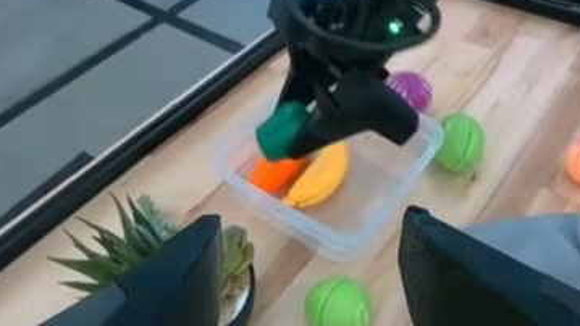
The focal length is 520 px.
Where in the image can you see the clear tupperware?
(348, 194)

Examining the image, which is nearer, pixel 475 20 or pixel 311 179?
pixel 311 179

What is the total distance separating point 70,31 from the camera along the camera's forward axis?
230.0 centimetres

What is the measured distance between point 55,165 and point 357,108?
1605mm

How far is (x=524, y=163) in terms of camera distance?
548 millimetres

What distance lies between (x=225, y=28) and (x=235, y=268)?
1.986m

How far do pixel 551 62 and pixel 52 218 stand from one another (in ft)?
1.985

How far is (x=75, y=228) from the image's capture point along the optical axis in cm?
51.4

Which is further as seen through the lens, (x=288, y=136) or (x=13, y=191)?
(x=13, y=191)

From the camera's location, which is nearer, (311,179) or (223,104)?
(311,179)

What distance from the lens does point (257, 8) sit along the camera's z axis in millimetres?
2342

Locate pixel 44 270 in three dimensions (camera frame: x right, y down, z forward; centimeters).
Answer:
(-23.3, 10.2, 48.3)

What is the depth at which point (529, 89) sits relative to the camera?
2.053 ft

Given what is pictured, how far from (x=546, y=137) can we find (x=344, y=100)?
12.25 inches

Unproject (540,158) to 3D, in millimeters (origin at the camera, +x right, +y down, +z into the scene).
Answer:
(256, -5, 551)

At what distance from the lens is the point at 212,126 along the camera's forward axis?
1.996 feet

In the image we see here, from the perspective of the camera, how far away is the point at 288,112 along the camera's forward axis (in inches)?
17.85

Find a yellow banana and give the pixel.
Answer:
[320,176]

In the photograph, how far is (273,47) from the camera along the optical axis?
27.48 inches
